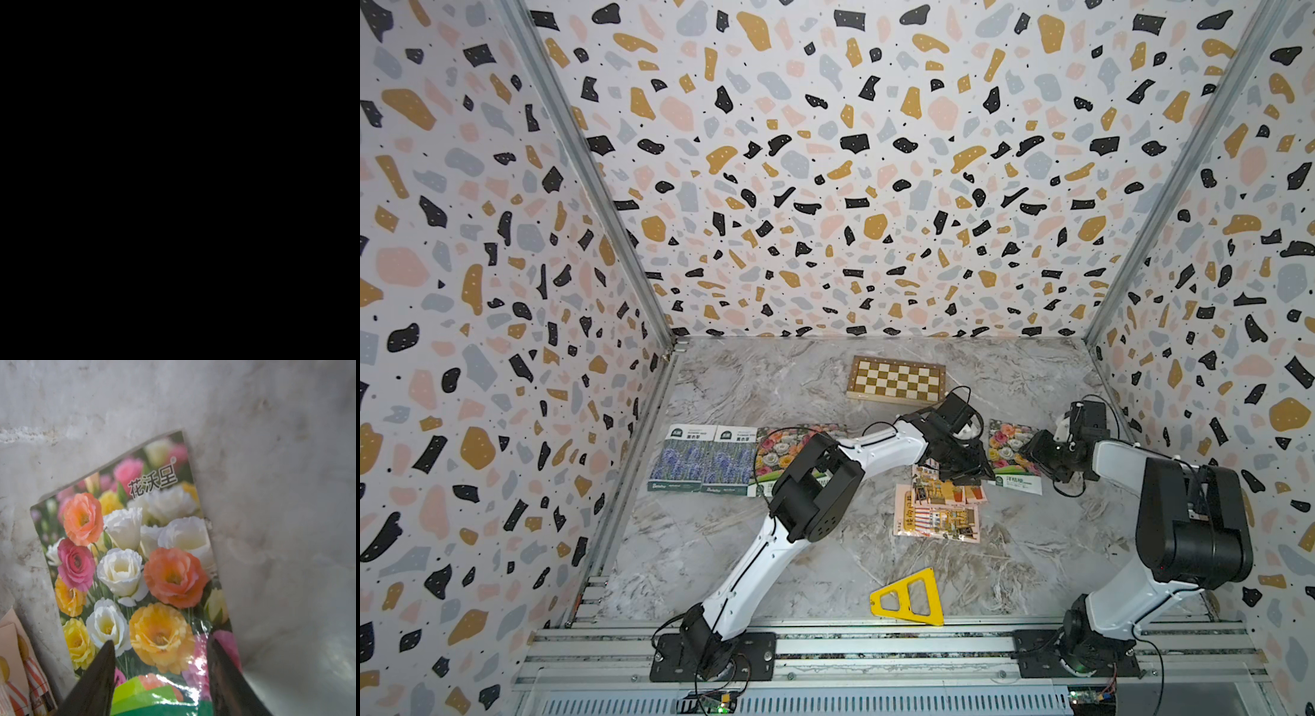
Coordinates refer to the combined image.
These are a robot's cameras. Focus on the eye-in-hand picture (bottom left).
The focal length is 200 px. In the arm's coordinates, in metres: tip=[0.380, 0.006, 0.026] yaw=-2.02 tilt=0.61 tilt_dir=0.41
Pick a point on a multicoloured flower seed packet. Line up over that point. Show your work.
Multicoloured flower seed packet: pixel (127, 561)
Where the gripper would land: (170, 640)
Offset right in the image ≈ -0.027 m
Offset up in the image ≈ 0.036 m
Image right, in the arm's axes = (cos(yaw), sin(yaw)) = (cos(-2.02), sin(-2.02)) = (-0.434, -0.901)
Image up, in the arm's axes = (-sin(yaw), cos(yaw)) = (0.901, -0.434)
Move = offset right × image right + offset up × image up = -0.027 × (-0.434, -0.901) + 0.036 × (0.901, -0.434) = (0.044, 0.009) m
Target = tip + move = (0.380, 0.006) + (0.044, 0.009) = (0.424, 0.015) m
Length of the move = √(0.044² + 0.009²) = 0.045 m
Already lined up (within 0.02 m)? 0.045 ≥ 0.02, so no
